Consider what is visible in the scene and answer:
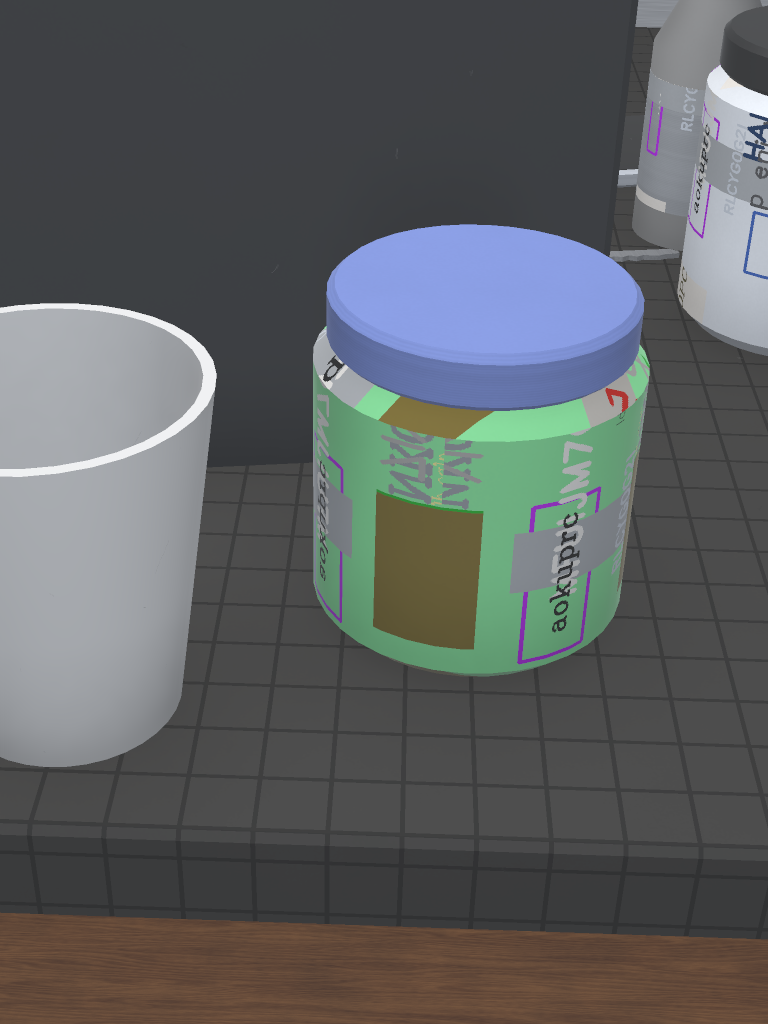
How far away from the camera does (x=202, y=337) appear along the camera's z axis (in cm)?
45.5

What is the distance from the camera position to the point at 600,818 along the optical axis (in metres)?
0.35

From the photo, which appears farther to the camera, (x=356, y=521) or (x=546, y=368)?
(x=356, y=521)

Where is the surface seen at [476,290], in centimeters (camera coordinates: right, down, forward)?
(2.3, -5.4, 37.2)

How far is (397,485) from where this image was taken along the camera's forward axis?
1.194 feet

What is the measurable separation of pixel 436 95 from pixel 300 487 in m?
0.12

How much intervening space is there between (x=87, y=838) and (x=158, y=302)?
0.17 meters

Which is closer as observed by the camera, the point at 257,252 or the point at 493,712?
the point at 493,712

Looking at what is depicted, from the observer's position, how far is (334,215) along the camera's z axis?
439 millimetres

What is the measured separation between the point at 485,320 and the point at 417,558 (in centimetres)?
6.0

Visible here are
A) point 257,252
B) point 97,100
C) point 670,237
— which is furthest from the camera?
point 670,237

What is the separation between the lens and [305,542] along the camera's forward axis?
0.45 metres

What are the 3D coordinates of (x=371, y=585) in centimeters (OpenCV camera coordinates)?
(-0.3, 1.9, 38.5)

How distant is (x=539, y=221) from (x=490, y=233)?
51 mm

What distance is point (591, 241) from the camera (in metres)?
0.45

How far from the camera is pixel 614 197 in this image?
0.45 m

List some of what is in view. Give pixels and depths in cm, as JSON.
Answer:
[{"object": "jar", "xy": [476, 446], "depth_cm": 35.2}]

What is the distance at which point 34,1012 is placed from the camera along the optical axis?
1.35m
